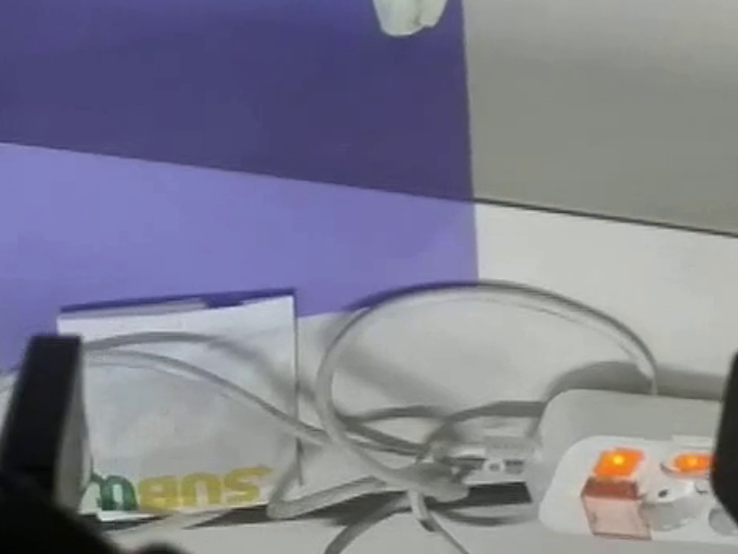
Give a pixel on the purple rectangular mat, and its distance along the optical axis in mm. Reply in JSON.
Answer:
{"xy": [180, 20], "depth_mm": 521}

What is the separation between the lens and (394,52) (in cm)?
54.9

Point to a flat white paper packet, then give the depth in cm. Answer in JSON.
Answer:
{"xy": [196, 423], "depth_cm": 65.7}

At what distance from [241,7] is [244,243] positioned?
0.421 ft

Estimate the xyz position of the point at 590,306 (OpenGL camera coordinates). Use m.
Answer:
(0.115, -0.015, -0.658)

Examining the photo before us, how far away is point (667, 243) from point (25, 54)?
33.9 cm

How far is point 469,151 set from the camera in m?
0.589

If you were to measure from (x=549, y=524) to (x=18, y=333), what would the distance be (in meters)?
0.311

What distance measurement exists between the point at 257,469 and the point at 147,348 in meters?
0.108

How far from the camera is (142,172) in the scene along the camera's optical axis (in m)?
0.566

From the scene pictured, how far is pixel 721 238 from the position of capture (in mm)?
644

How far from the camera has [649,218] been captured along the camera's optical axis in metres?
0.631

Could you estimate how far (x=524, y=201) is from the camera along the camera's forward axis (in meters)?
0.612

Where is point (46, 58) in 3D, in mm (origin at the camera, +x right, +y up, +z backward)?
(-147, 99, -522)

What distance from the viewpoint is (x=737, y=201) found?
632 millimetres

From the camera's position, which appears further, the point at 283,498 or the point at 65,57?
the point at 283,498

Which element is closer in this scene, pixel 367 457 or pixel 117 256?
pixel 117 256

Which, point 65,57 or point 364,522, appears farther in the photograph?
point 364,522

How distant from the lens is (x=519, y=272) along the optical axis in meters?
0.637
